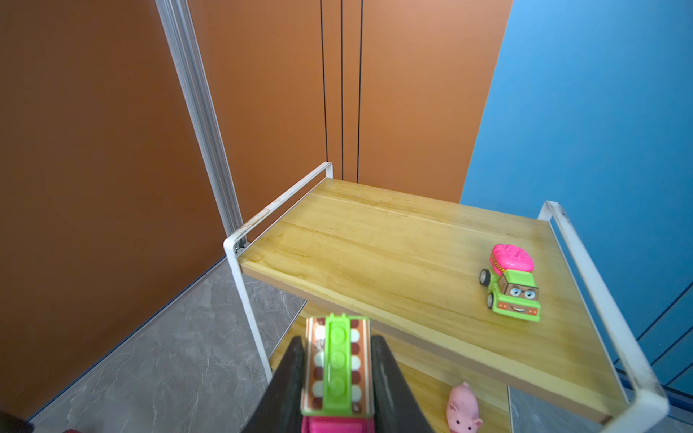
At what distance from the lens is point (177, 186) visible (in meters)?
0.611

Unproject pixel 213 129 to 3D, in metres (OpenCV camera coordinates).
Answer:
(-0.324, -0.193, 0.633)

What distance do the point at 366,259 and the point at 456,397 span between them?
18.7 centimetres

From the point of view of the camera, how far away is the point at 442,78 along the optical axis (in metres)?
0.373

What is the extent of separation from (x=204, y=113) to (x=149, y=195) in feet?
0.730

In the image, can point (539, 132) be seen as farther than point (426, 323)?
Yes

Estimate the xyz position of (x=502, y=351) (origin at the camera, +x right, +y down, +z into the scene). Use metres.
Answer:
(0.111, 0.090, 0.163)

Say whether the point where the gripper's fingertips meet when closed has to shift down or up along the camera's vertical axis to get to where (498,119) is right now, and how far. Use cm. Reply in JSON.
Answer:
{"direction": "up", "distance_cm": 17.6}

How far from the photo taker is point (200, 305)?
0.597 m

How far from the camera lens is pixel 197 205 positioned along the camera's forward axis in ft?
2.196

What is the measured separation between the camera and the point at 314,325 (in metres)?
0.092

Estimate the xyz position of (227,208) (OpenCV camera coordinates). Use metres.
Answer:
(-0.336, -0.002, 0.743)

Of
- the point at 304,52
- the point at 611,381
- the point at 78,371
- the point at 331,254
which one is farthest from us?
the point at 78,371

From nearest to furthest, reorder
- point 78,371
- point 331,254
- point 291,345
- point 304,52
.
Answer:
point 291,345 < point 331,254 < point 304,52 < point 78,371

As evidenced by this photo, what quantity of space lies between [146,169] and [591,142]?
800 millimetres

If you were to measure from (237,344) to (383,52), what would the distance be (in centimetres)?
59.5

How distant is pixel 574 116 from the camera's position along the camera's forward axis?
32.7cm

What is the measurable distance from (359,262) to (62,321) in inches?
23.98

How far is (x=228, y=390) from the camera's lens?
44.7 cm

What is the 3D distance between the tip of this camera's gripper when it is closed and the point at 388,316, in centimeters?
10.3

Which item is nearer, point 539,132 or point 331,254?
point 331,254

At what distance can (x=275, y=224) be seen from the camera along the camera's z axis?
0.286m

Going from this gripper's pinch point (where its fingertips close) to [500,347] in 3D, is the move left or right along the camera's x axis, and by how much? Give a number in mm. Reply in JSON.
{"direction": "right", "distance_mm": 112}

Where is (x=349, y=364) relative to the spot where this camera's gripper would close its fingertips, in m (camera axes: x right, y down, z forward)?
(0.005, -0.001, -0.012)

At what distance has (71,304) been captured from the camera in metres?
0.469

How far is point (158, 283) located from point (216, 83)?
0.485 meters

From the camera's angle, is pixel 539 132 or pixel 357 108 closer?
pixel 539 132
